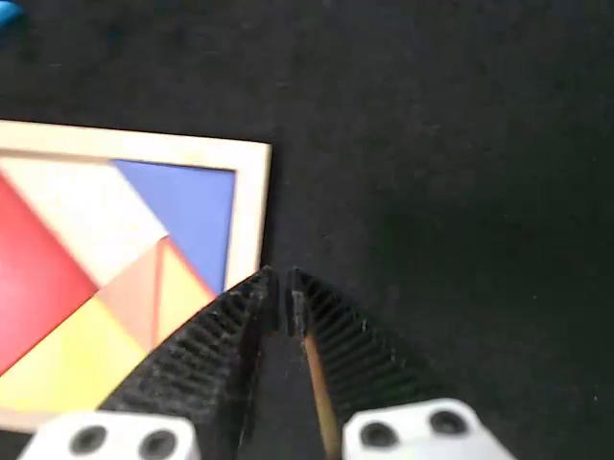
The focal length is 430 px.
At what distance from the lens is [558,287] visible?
0.17 meters

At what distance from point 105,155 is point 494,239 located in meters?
0.15

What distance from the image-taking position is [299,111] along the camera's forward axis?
6.39 inches

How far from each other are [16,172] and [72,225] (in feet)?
0.09

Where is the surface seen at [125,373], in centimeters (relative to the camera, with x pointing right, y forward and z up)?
(-6.8, 17.0, -5.8)

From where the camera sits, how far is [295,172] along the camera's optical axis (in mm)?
165

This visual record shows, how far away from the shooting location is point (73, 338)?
169mm

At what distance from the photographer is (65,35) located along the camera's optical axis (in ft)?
0.54

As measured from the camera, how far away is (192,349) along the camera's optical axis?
0.10 metres

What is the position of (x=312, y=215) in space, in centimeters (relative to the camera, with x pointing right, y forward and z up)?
(0.4, 16.6, 0.3)

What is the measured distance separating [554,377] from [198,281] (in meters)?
0.14

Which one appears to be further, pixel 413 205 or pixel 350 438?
pixel 413 205

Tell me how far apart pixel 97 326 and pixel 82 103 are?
8.5 cm

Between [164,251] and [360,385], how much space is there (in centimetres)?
10.1

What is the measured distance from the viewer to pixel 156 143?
0.16 metres

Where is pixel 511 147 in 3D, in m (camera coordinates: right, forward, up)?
(0.077, 0.160, 0.028)

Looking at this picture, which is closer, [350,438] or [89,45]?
[350,438]

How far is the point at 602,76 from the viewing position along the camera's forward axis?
0.511 ft

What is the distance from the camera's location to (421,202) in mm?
164

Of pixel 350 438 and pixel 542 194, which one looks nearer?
pixel 350 438

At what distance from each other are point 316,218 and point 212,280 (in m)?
0.05
